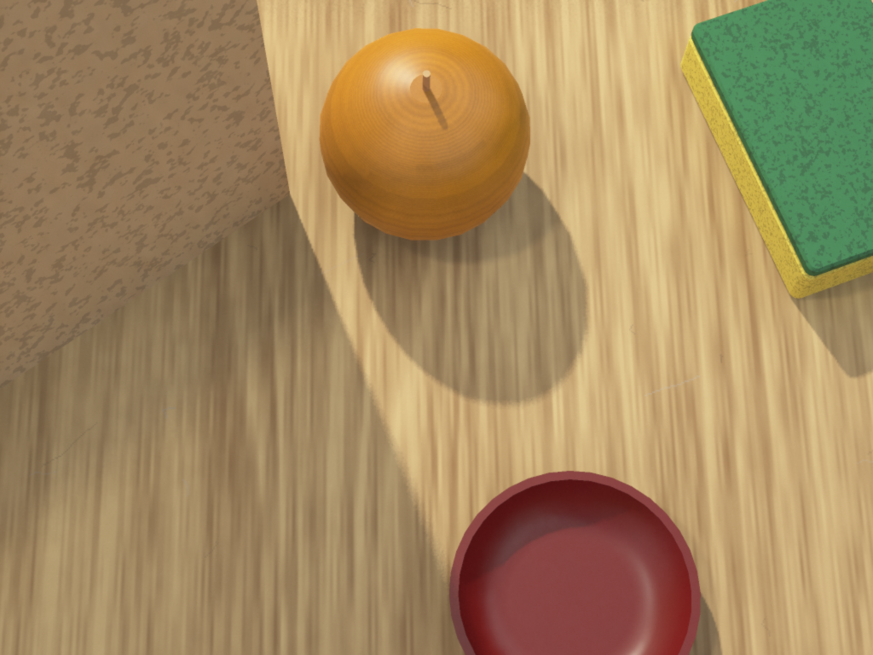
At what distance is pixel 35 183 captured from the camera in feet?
1.457

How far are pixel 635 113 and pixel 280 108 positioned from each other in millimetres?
135

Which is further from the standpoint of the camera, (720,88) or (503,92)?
(720,88)

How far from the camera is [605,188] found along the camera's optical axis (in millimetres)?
572

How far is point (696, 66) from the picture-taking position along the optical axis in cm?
57.0

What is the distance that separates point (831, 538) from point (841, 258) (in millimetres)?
97

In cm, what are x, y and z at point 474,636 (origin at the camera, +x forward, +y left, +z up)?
(50.5, -1.2, -10.2)

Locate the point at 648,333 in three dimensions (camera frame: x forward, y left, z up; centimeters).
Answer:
(55.4, -7.6, -0.2)

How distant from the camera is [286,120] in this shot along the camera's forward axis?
0.579m

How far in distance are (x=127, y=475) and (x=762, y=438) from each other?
22.3 centimetres

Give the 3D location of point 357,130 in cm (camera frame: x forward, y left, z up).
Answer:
(51.2, 2.6, 6.6)

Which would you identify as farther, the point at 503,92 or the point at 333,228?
the point at 333,228

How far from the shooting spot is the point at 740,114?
551 mm

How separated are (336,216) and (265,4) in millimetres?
94

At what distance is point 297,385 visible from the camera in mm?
545

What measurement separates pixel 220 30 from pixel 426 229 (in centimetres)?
11.6

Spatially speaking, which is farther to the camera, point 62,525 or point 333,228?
point 333,228

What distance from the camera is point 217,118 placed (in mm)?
484

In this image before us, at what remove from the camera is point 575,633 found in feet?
1.686

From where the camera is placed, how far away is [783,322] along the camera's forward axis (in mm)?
556

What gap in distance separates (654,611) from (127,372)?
20.2 centimetres
